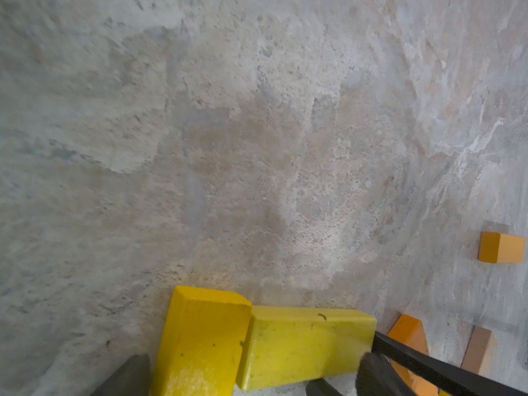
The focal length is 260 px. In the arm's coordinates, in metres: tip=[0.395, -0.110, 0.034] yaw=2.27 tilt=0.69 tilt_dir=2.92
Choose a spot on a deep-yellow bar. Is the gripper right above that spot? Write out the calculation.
Deep-yellow bar: pixel (194, 357)
Spot straight below the gripper: (249, 358)
Error right in the image ≈ -0.021 m
Error up in the image ≈ 0.006 m
Image right, in the arm's axes = (cos(yaw), sin(yaw)) = (cos(2.27), sin(2.27)) = (-0.644, 0.765)
Image up, in the arm's axes = (-sin(yaw), cos(yaw)) = (-0.765, -0.644)
Move = error right × image right + error up × image up = -0.021 × (-0.644, 0.765) + 0.006 × (-0.765, -0.644) = (0.009, -0.020) m
Goal = tip + move = (0.395, -0.110) + (0.009, -0.020) = (0.404, -0.130) m
Distance to move = √(0.009² + (-0.020)²) = 0.022 m
Lined up (within 0.02 m)? 0.022 ≥ 0.02, so no
